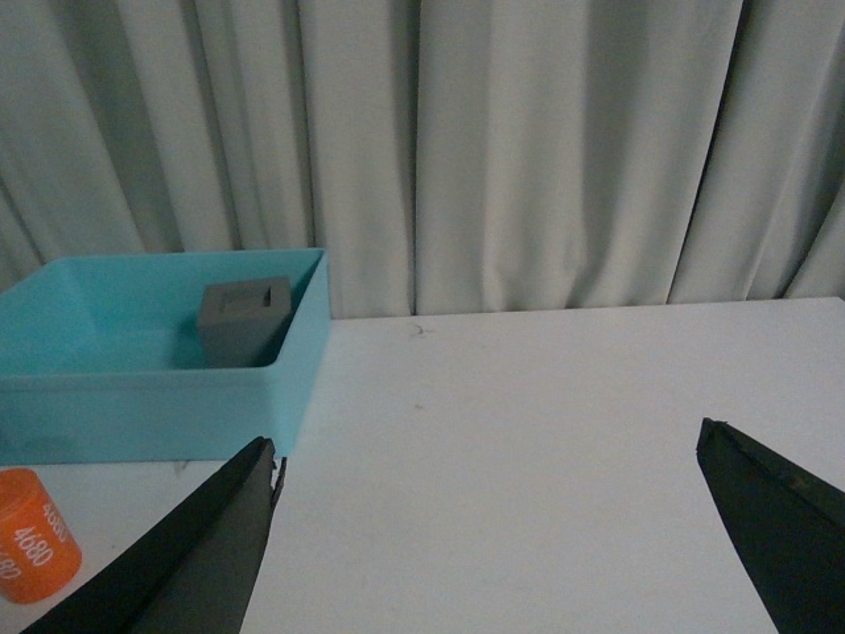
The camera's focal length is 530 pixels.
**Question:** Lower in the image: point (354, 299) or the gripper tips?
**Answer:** In the image, the gripper tips appear lower than point (354, 299).

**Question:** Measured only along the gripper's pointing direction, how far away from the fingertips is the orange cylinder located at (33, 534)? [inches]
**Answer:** I'd say 5.7in.

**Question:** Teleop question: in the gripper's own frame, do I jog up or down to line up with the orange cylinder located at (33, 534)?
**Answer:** Shift down.

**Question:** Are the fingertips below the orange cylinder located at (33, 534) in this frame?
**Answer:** No.

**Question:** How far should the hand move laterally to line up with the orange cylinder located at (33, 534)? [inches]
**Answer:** It comes to 10.1in to the left.

